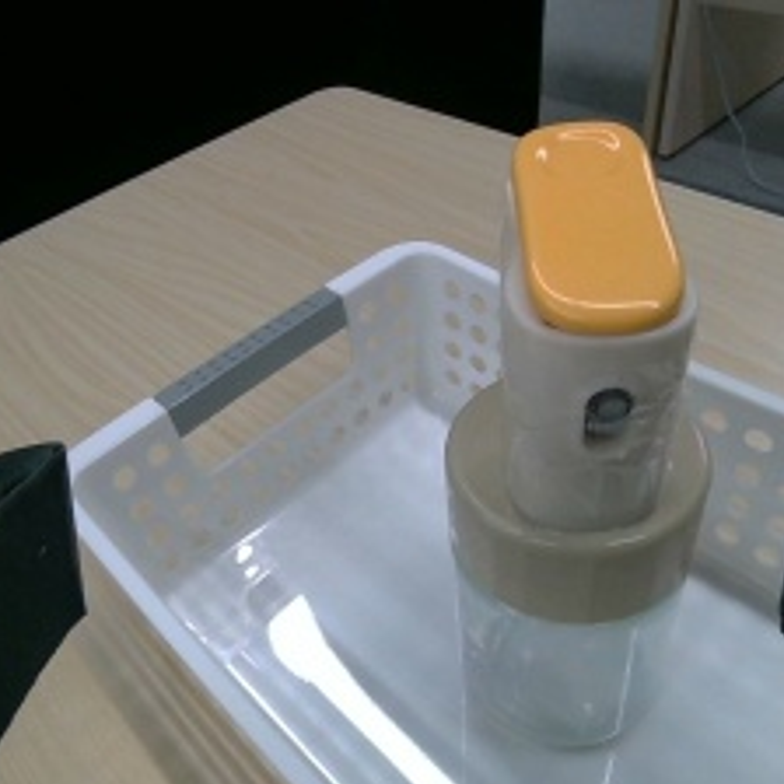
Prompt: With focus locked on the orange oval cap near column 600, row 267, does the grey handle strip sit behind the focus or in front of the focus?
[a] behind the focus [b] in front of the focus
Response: a

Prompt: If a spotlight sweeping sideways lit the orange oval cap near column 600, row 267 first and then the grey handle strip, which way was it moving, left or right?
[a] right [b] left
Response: b

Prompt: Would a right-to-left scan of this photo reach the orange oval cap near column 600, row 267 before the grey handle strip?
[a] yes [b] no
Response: a

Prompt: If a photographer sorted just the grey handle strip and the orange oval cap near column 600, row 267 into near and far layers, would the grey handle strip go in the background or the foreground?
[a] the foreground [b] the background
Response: b

